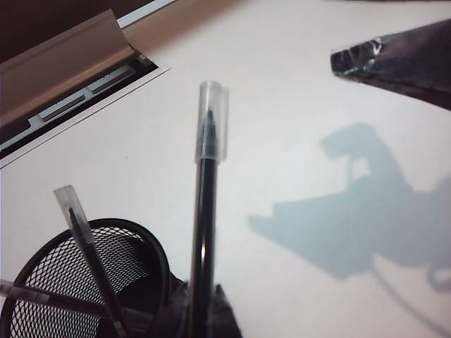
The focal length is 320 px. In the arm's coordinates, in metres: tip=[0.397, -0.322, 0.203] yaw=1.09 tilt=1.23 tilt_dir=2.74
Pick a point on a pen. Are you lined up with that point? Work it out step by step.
Pen: pixel (206, 211)
Going straight down, the gripper lands at: (202, 301)
Error right in the picture ≈ 0.000 m
Error up in the picture ≈ 0.028 m
Picture right, in the arm's axes = (cos(yaw), sin(yaw)) = (cos(1.09), sin(1.09)) = (0.462, 0.887)
Picture up, in the arm's axes = (-sin(yaw), cos(yaw)) = (-0.887, 0.462)
Move = error right × picture right + error up × picture up = 0.000 × (0.462, 0.887) + 0.028 × (-0.887, 0.462) = (-0.025, 0.013) m
Goal = tip + move = (0.397, -0.322) + (-0.025, 0.013) = (0.372, -0.309) m
Distance to move = √((-0.025)² + 0.013²) = 0.028 m
Lined up (within 0.02 m)? 0.028 ≥ 0.02, so no
